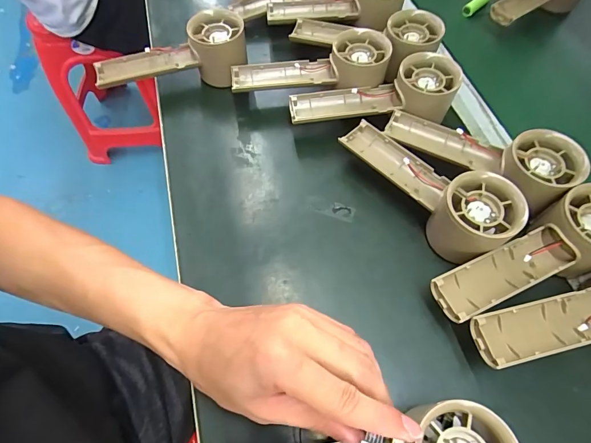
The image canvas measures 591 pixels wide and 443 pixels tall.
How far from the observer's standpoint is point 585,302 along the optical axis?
25.3cm

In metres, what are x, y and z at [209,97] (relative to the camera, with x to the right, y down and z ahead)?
(-0.098, -0.141, 0.404)

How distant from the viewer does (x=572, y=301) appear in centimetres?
25.3

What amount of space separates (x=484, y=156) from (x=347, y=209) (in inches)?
5.15

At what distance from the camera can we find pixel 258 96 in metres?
0.375

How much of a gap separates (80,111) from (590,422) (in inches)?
53.98

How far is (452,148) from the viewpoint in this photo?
1.079 ft

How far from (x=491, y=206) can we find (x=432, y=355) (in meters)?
0.121

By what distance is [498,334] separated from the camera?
9.64 inches

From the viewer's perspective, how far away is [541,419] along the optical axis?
0.243m

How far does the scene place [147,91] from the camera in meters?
1.087

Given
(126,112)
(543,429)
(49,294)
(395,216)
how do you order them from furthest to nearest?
(126,112) → (395,216) → (49,294) → (543,429)

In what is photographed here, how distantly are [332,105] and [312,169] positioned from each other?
6.6 cm

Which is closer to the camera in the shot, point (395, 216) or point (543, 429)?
point (543, 429)

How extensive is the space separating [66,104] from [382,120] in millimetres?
1180

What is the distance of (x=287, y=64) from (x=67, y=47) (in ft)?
3.038

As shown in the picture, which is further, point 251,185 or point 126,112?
point 126,112

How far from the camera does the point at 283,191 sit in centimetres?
33.0

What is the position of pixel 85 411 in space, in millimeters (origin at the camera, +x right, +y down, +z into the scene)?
(-179, 161, 303)

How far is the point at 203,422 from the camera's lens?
9.72 inches

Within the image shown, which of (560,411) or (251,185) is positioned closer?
(560,411)

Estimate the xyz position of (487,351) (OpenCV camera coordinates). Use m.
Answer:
(0.127, 0.086, 0.236)

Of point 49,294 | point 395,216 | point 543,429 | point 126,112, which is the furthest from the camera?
point 126,112
